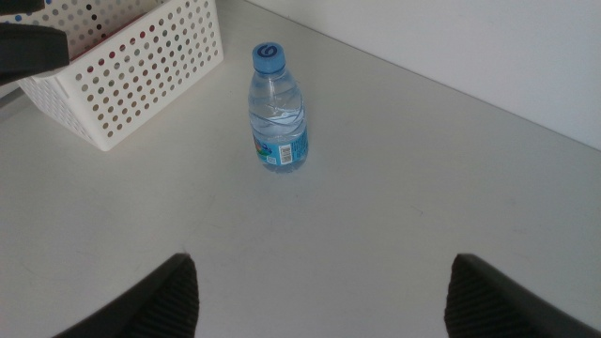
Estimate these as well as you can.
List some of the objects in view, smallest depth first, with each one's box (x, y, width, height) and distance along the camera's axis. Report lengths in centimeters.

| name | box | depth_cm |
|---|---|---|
| clear plastic water bottle | [248, 42, 60, 131] | 43.6 |
| white perforated plastic basket | [19, 0, 204, 151] | 51.5 |

